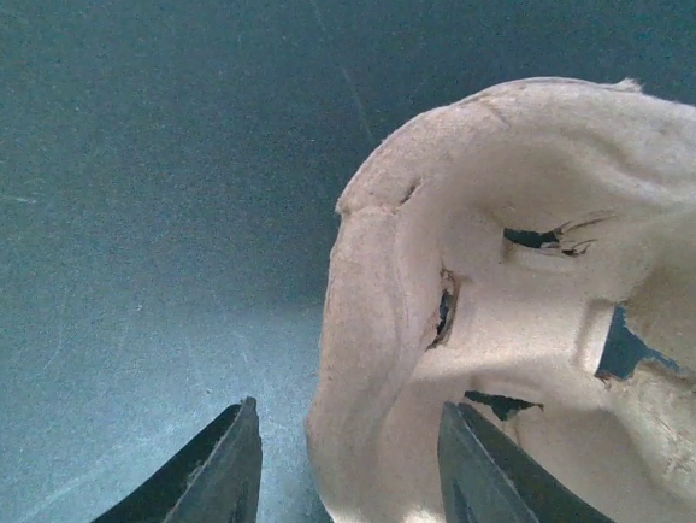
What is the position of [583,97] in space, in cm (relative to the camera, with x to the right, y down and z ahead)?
(3.8, -2.7, 7.7)

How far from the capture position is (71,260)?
137mm

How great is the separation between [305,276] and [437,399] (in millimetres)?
51

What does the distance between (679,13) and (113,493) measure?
21.3 centimetres

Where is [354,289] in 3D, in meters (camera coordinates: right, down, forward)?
(0.001, 0.005, 0.086)

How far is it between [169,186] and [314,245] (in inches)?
1.76

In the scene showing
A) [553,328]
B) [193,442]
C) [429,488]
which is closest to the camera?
[193,442]

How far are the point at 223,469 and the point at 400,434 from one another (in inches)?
2.10

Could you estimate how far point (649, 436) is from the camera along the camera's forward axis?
117 mm

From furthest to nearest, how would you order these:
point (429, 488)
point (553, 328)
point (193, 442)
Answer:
point (553, 328), point (429, 488), point (193, 442)

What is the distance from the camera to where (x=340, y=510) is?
9.4 cm

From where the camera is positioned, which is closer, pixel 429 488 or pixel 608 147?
pixel 608 147

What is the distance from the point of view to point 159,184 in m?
0.132

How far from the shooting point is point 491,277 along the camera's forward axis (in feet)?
0.418

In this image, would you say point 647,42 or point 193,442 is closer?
point 193,442

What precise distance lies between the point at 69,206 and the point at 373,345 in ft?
0.337

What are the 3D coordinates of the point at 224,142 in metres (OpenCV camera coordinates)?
(-0.034, -0.033, 0.130)

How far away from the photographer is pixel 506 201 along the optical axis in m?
0.110

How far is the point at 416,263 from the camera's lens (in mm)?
94

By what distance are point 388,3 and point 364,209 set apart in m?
0.071

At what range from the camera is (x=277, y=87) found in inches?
5.02

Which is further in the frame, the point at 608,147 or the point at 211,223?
the point at 211,223

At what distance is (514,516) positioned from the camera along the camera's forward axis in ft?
0.188
